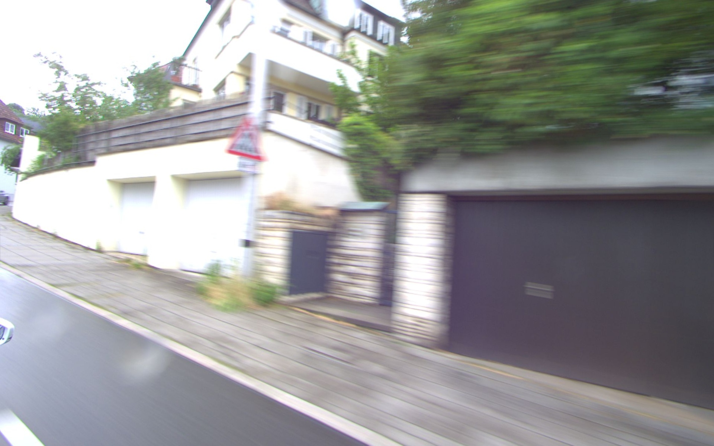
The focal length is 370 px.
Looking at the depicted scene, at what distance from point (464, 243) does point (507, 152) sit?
1323 mm

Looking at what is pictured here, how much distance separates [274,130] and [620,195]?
5.51m

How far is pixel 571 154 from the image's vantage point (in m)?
4.23

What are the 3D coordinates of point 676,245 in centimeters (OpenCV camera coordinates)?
(348, 13, 402)

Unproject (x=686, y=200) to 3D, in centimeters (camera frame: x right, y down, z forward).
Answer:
(358, -35, 401)

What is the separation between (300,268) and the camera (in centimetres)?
681

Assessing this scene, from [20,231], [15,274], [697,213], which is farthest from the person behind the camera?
[20,231]

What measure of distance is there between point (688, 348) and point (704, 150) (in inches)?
78.9

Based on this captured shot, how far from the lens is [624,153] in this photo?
397cm

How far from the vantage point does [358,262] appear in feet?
24.3

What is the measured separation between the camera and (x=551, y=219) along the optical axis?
185 inches

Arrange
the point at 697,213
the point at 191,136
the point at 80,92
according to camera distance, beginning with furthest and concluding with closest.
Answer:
the point at 80,92, the point at 191,136, the point at 697,213

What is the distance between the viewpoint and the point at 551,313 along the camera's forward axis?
15.2 feet

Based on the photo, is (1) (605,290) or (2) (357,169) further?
(2) (357,169)

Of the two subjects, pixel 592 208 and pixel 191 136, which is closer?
pixel 592 208

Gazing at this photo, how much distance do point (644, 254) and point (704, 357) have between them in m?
1.14

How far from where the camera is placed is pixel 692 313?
391 centimetres

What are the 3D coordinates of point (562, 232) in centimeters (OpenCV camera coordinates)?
(257, -1, 463)

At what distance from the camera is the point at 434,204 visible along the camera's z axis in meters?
5.07

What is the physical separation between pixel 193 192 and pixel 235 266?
296 centimetres

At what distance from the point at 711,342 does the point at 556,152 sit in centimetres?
247

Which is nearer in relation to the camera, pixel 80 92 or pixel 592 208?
pixel 592 208

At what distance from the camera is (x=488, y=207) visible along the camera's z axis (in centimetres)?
508
